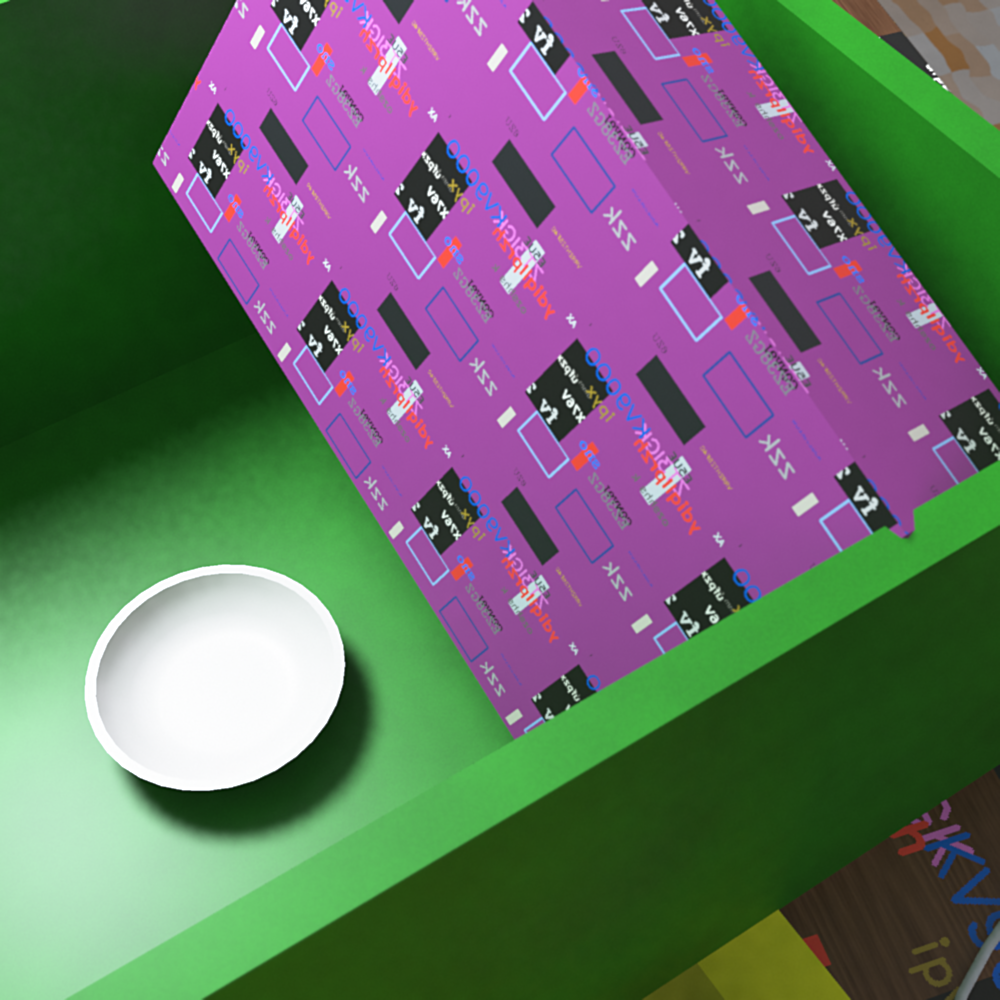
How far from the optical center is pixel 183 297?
54.2 cm

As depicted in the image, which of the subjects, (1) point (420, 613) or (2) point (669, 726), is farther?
(1) point (420, 613)

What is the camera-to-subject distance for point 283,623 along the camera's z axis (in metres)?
0.49

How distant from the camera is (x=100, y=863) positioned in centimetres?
44.7

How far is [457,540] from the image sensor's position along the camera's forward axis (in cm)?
40.7

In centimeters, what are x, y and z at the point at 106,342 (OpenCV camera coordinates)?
(-14.1, -5.6, 53.6)

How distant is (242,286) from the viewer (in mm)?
439

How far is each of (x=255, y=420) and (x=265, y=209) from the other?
14.1 cm

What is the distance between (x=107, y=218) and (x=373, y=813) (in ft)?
0.70

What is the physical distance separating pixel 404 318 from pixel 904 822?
0.21 metres

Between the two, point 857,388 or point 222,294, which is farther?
point 222,294

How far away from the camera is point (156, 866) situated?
44.6 cm

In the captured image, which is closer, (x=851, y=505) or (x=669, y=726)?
(x=669, y=726)

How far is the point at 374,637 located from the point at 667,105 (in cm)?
21.8

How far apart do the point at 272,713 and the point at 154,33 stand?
213mm

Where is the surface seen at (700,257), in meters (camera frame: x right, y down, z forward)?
(0.043, -0.052, 0.322)

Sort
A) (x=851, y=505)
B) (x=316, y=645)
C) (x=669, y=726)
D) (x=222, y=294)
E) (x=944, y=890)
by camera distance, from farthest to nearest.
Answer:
(x=222, y=294) → (x=316, y=645) → (x=944, y=890) → (x=851, y=505) → (x=669, y=726)

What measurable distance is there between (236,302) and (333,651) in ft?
0.52

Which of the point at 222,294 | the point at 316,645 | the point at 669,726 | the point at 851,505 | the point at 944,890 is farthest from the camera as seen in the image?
the point at 222,294

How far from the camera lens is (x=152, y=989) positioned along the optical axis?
25.6 centimetres

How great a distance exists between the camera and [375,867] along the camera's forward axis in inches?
10.56

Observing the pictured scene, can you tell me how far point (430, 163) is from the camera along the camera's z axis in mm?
370

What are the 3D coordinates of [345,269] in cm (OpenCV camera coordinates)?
(-4.2, -6.2, 40.4)
